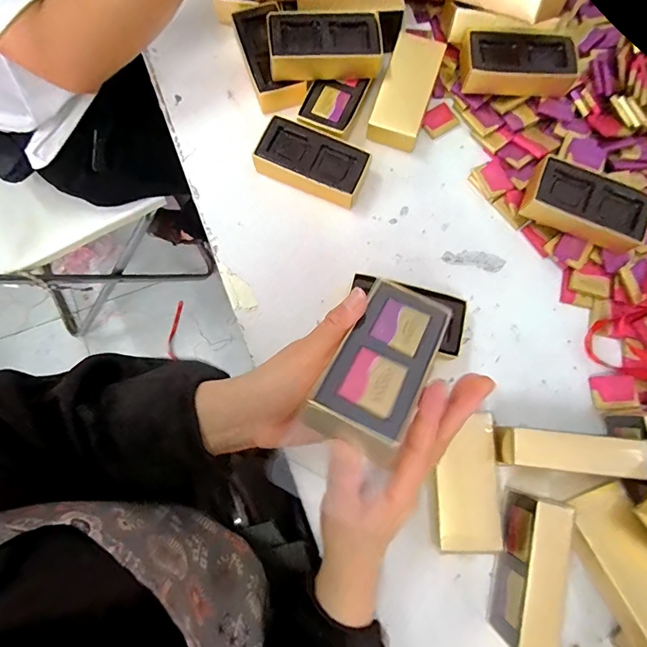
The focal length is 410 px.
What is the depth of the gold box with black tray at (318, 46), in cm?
42.8
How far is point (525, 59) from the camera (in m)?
0.427
